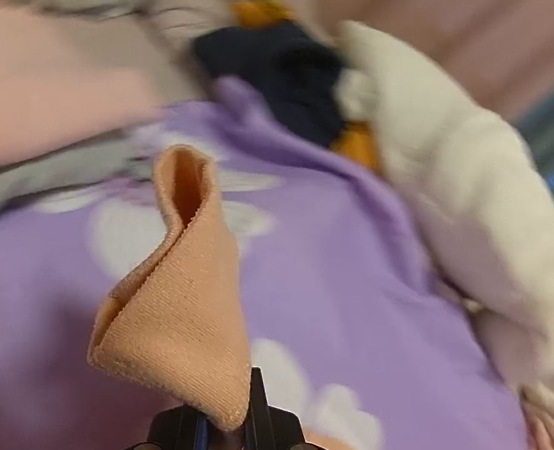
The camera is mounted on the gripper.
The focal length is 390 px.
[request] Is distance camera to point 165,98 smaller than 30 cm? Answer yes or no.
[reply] No.
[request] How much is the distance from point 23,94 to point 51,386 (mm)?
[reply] 204 mm.
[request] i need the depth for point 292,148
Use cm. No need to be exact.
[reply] 45 cm.
